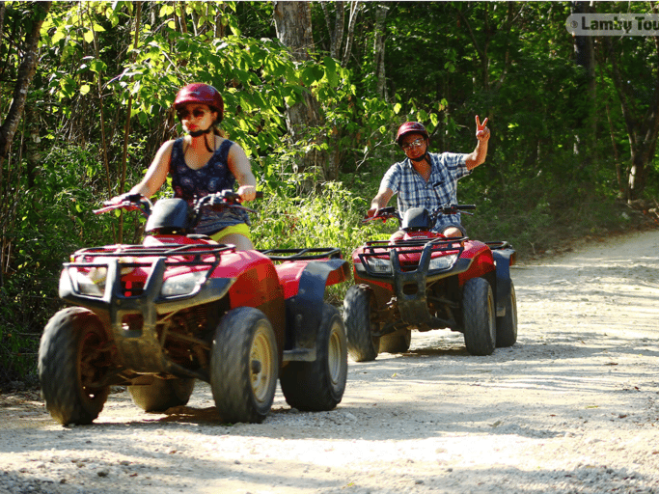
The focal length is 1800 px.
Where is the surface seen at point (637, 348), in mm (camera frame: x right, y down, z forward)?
(3047, 1008, 17796)

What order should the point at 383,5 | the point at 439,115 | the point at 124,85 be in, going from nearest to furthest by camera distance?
1. the point at 124,85
2. the point at 383,5
3. the point at 439,115

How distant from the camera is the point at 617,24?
5822cm

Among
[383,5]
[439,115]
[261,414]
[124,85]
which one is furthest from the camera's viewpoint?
[439,115]

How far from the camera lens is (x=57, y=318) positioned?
9.88m

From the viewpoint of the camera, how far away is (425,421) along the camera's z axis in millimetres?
10820

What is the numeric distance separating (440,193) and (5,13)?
4600 mm

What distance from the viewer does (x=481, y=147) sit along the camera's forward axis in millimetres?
17093

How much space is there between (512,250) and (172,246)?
31.4ft

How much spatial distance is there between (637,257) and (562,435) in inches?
1123

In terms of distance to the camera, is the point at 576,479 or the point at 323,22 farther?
the point at 323,22

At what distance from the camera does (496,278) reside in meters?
18.3

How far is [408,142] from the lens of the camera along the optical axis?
17.7 meters

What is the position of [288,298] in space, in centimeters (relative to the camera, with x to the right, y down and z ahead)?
(-26, 33, 1151)

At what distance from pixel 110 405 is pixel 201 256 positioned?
3376 millimetres

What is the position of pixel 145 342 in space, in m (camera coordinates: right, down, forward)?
(-0.97, 0.50, 9.41)

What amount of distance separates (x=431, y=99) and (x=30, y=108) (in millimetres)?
30309

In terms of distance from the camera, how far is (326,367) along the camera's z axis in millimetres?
11438

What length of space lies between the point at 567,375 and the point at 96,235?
267 inches

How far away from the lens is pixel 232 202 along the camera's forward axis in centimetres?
1047

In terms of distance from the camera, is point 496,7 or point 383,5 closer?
point 383,5

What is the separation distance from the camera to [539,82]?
4906cm

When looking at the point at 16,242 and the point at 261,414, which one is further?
the point at 16,242
